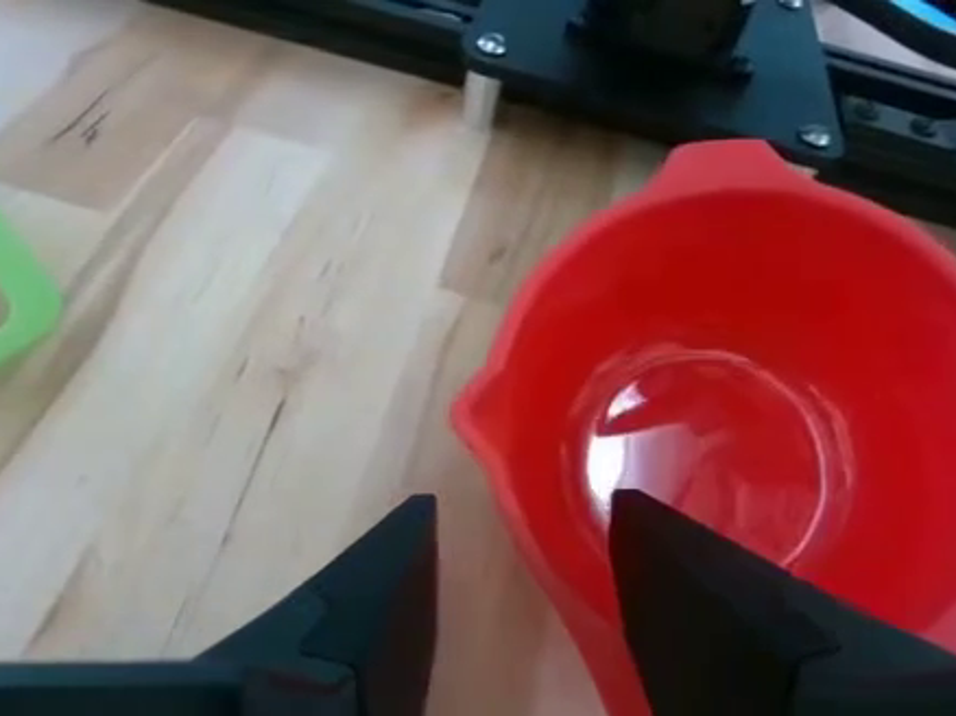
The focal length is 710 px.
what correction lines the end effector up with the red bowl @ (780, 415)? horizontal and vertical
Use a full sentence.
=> The gripper is lined up with the red bowl @ (780, 415) once it moves 5.2 centimeters to the right and 0.6 centimeters up.
